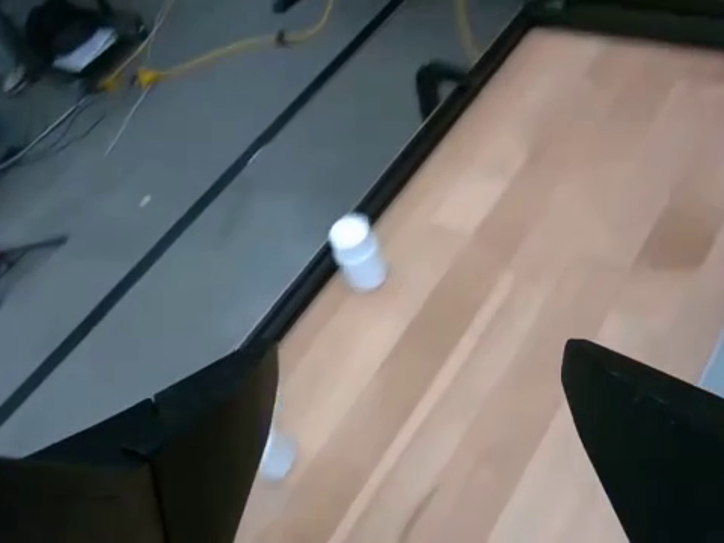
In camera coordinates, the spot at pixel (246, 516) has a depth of 15.2 in.
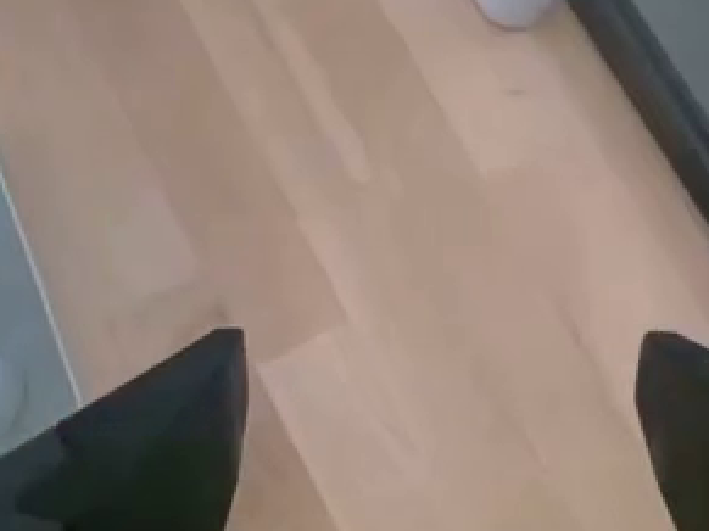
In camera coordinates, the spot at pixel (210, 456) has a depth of 3.6 in.
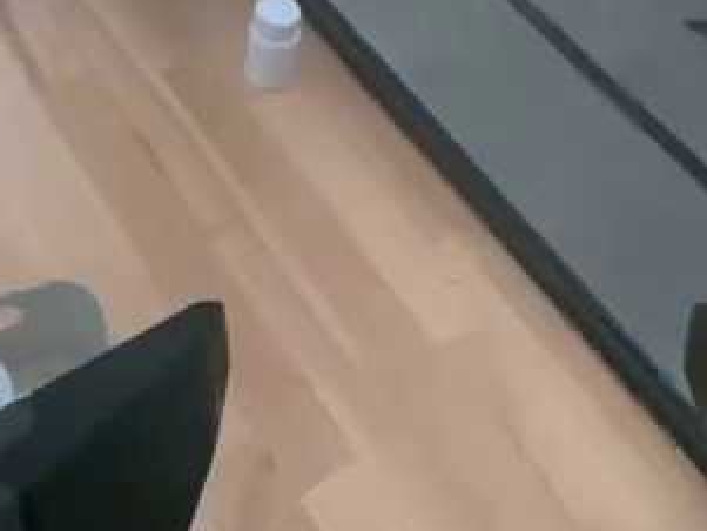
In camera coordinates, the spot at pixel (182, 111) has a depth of 23.7 in.
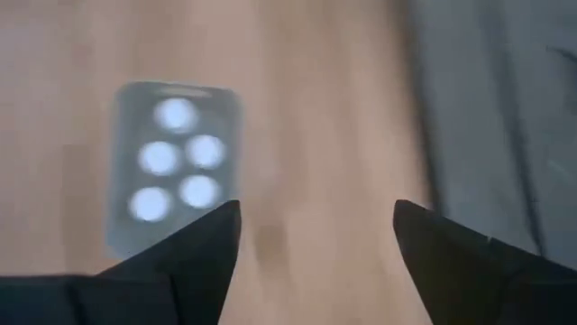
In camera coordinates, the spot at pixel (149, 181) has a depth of 13.9 in.
